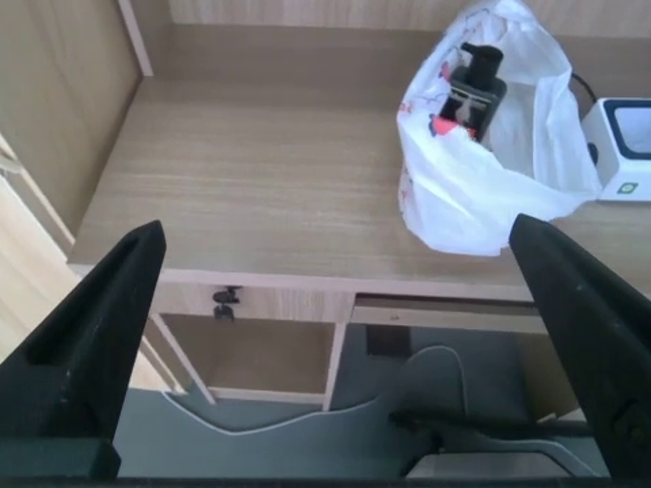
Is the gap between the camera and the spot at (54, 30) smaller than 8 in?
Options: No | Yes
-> No
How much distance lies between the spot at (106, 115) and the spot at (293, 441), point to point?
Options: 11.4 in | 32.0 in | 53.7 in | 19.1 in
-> 32.0 in
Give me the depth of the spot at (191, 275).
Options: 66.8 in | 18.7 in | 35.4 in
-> 18.7 in
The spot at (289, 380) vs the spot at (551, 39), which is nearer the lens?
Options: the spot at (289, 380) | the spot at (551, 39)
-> the spot at (551, 39)
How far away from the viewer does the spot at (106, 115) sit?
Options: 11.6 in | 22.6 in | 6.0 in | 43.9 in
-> 22.6 in
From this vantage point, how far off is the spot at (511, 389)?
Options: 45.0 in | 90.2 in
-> 45.0 in
